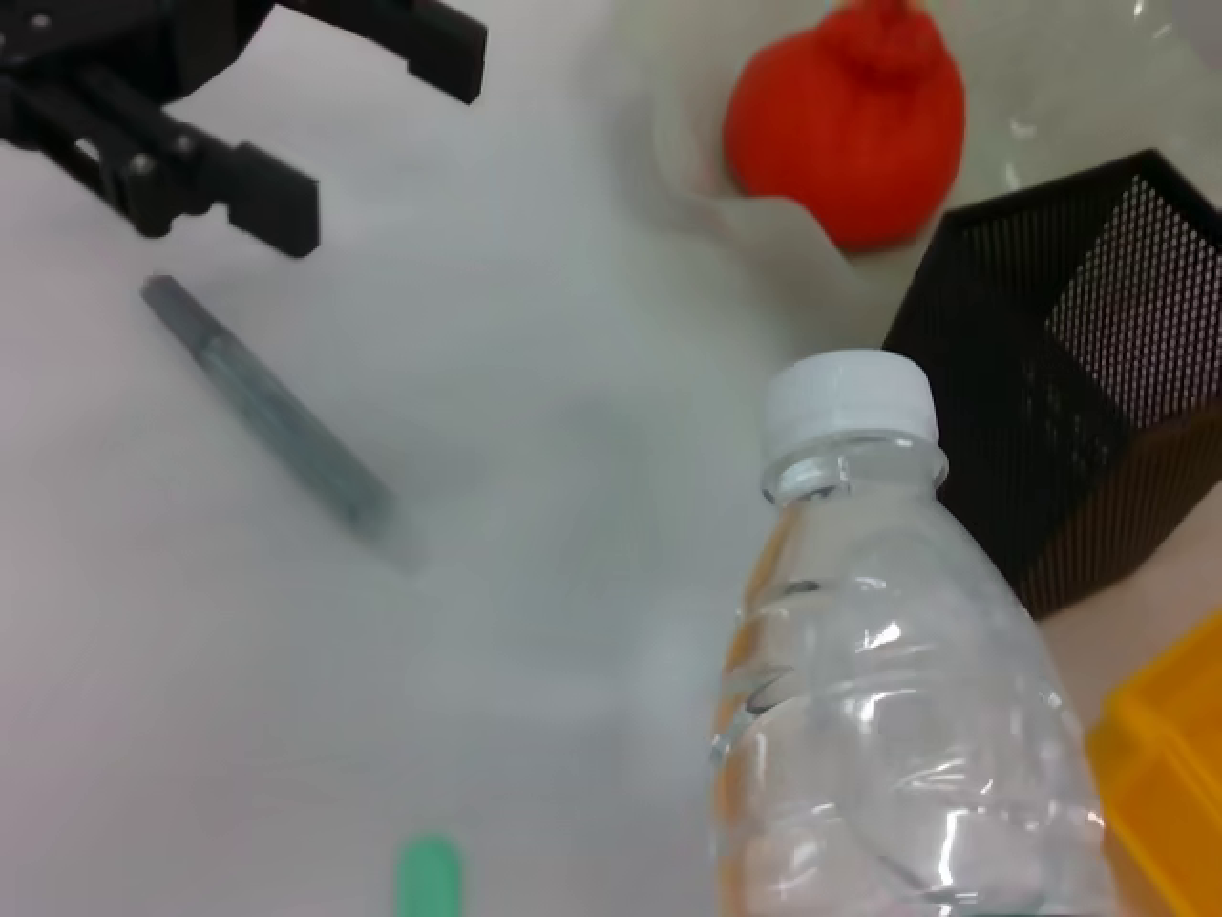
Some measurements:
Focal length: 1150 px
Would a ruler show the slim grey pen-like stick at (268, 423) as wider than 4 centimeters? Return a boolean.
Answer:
false
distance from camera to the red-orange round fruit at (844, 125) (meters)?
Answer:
About 0.398 meters.
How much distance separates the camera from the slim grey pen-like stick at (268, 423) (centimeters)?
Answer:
It's roughly 35.5 centimeters from the lens.
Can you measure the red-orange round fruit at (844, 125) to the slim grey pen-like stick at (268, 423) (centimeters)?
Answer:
I get 21.6 centimeters.
